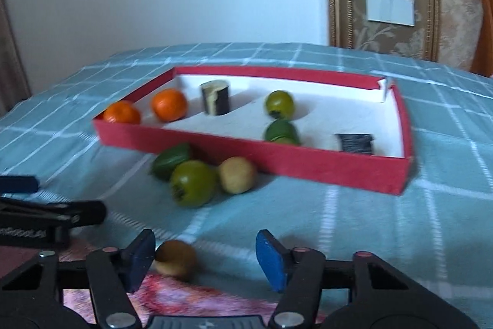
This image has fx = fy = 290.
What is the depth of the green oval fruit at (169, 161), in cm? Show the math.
Actual span ≈ 3.9 cm
Edges: (155, 176), (188, 143)
Apparent span = √((188 − 155)² + (176 − 143)²) = 47 px
Distance from the camera = focal length × actual span / apparent span = 290 × 3.9 / 47 = 24.1 cm
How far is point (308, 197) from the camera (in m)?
0.21
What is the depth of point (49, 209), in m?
0.16
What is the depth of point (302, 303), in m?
0.06
